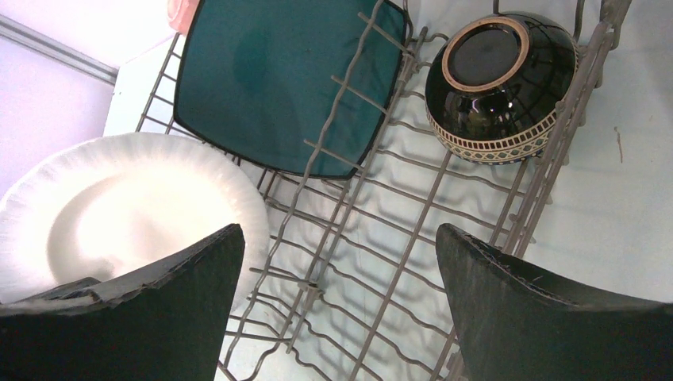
Name the horizontal direction in the image that the dark brown bowl seen at (500,76) should be moved to align with the gripper.
Answer: Left
Which horizontal direction in the frame leads the dark teal square plate seen at (278,79) to the dark brown bowl seen at (500,76)?
Answer: Right
In this wrist-camera image, is the dark brown bowl seen at (500,76) farther from the camera than the dark teal square plate seen at (278,79) or closer to it?
Answer: Closer
